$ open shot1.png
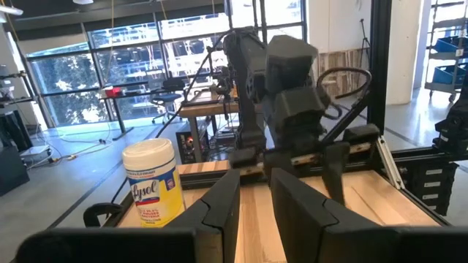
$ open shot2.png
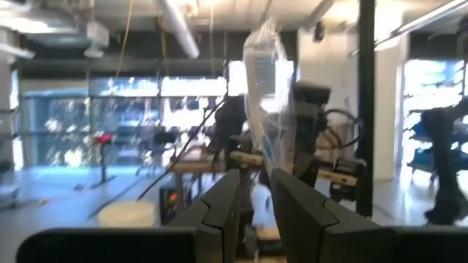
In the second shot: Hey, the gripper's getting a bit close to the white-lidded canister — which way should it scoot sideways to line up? left
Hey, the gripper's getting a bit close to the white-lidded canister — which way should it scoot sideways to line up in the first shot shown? left
